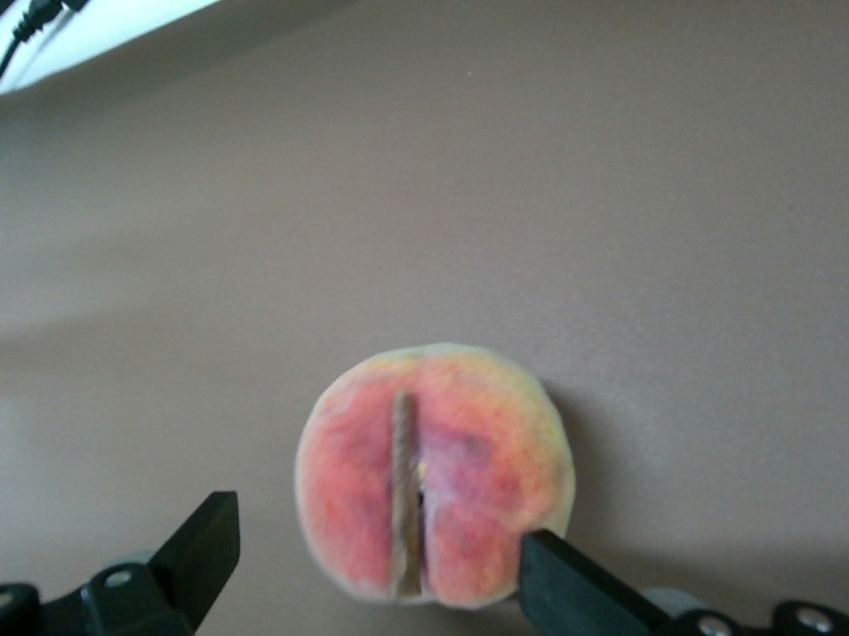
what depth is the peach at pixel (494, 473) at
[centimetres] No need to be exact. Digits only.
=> 14
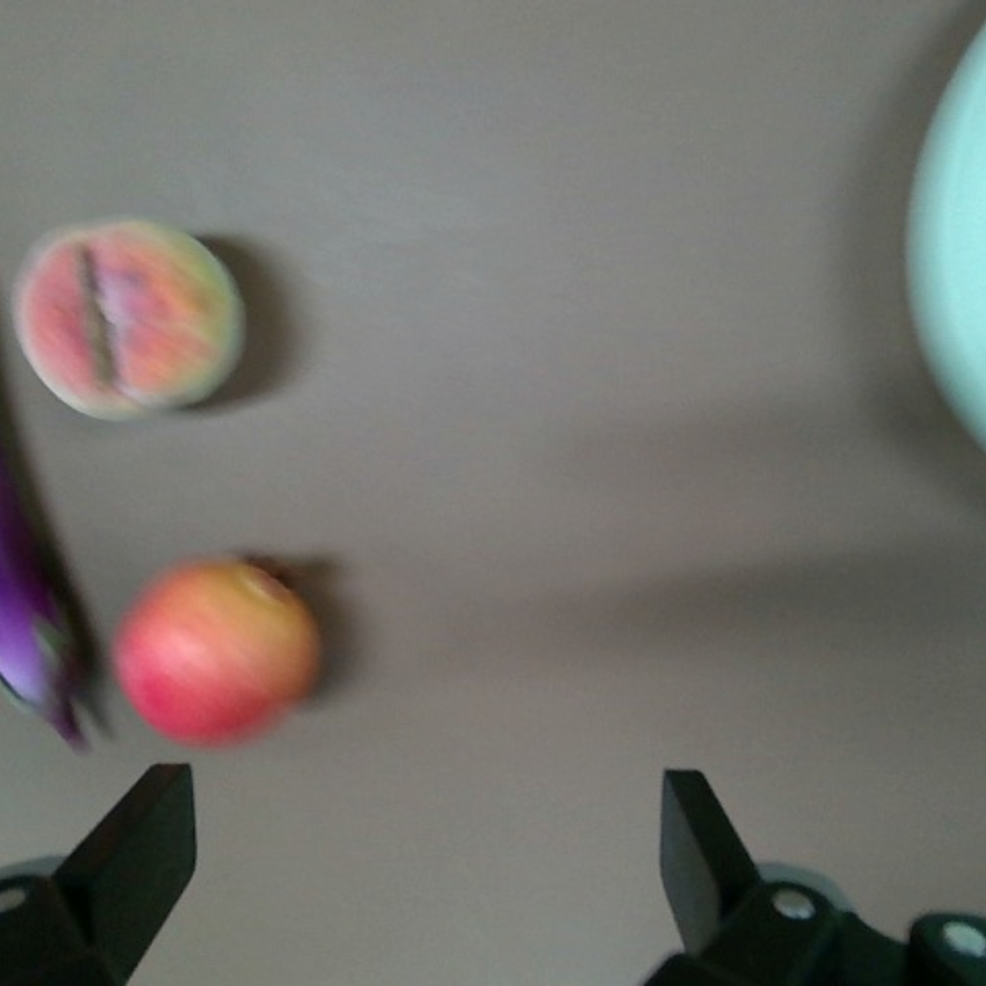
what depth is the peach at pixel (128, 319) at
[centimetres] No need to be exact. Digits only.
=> 29
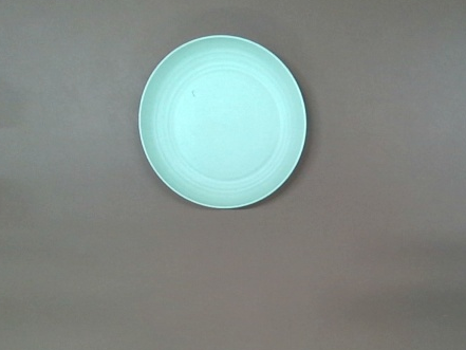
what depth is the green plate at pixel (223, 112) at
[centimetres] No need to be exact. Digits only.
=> 57
